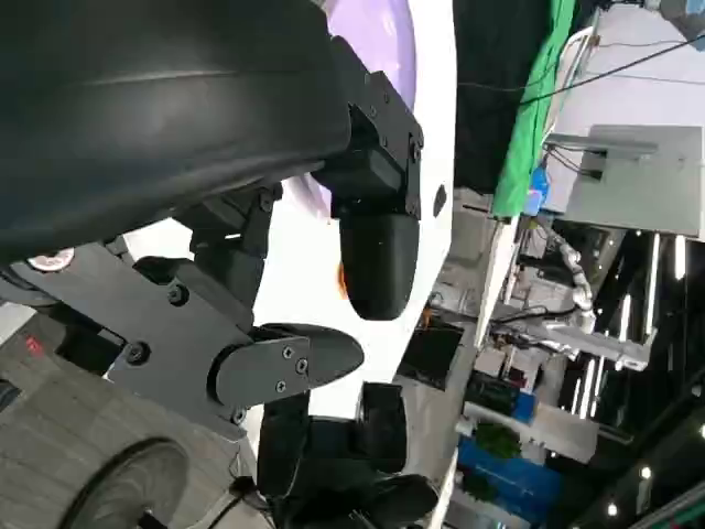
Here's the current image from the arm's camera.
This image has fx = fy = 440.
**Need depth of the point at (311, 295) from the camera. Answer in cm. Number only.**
39.9

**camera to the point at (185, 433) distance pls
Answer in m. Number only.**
1.273

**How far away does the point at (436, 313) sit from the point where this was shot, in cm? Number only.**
234.6

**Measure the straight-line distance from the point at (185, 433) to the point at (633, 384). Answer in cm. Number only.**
382.0

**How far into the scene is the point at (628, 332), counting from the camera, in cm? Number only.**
360.2

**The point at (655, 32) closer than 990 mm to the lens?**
Nope

